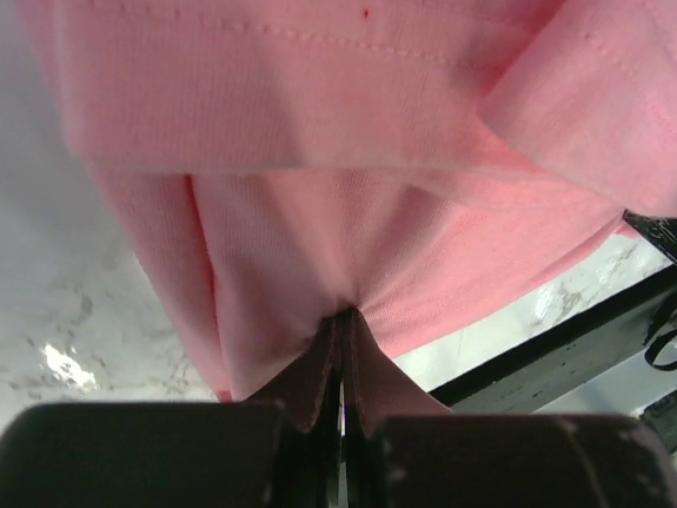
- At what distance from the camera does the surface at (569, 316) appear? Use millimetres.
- 260 millimetres.
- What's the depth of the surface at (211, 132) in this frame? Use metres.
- 0.079 metres.
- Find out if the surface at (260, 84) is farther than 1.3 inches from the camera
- Yes.
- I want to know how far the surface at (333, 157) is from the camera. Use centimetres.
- 9.2 centimetres.
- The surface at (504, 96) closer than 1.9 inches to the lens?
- No.
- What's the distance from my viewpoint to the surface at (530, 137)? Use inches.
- 3.7 inches.
